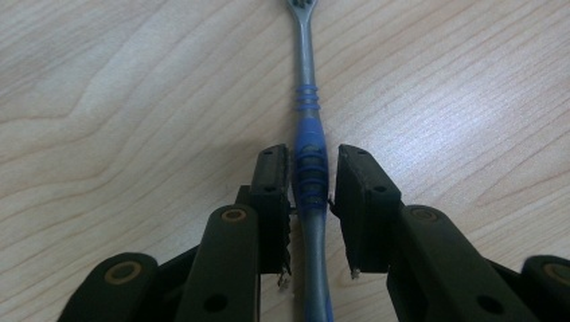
Straight-line distance, the toothbrush at pixel <309, 167> to pixel <62, 294>: 11.8cm.
The distance from the camera to the toothbrush at pixel <309, 167> comes out to 9.2cm.
In this photo, of pixel <281, 163> and pixel <467, 171>, the one closer to the camera is pixel <281, 163>.
From pixel <351, 283> to pixel <527, 112> it is 10.2cm.
Measured in 3D, the distance from pixel <467, 171> to pixel <152, 216> is 13.1cm.
The camera is separated from pixel <351, 283> by 12.5cm.
The distance from the camera to pixel <86, 113> comes out to 11.0cm.
